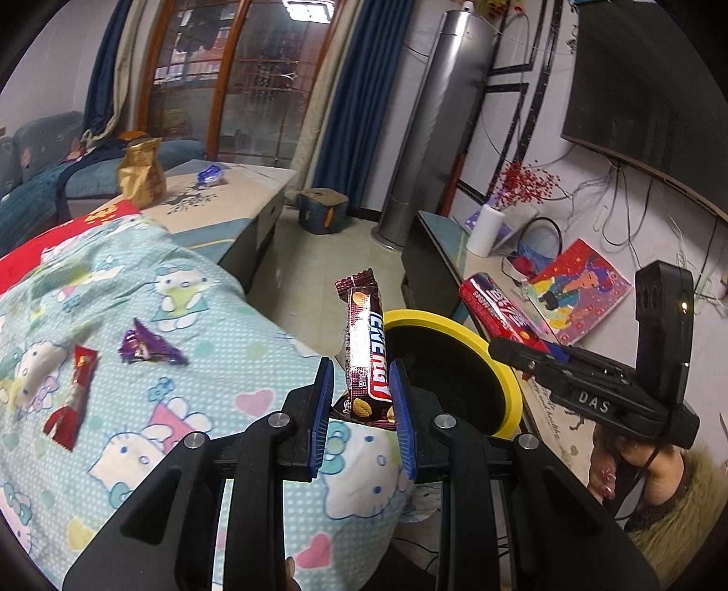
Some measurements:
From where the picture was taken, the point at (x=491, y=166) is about 135.5 cm away.
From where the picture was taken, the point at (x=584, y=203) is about 70.9 cm away.
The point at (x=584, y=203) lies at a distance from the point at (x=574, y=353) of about 89.5 cm.
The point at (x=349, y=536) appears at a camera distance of 14.3 cm.
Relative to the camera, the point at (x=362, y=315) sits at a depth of 13.1 cm.
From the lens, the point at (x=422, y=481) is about 6.3 cm away.
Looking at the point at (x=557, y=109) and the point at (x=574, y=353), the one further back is the point at (x=557, y=109).
